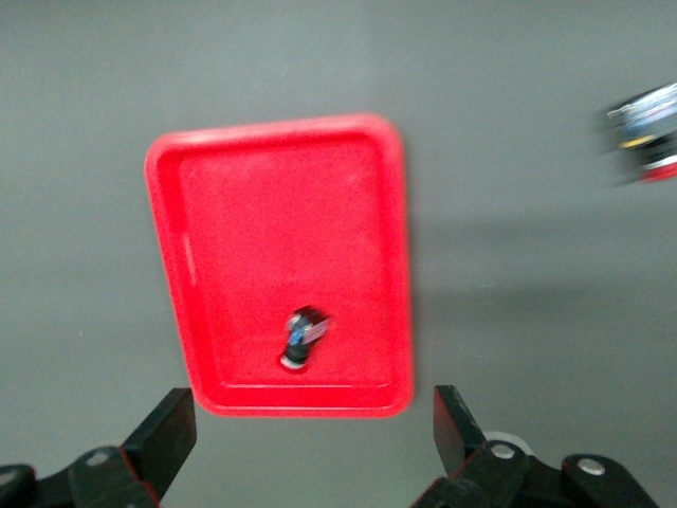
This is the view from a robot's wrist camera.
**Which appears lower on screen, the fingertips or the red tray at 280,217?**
In the picture, the fingertips appear lower than the red tray at 280,217.

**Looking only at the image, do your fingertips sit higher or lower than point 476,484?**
In the image, the fingertips appear higher than point 476,484.

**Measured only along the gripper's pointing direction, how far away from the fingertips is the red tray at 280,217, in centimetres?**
It's 29 centimetres.

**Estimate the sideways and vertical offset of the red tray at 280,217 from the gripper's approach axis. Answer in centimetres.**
Move the gripper 6 centimetres left and 8 centimetres up.

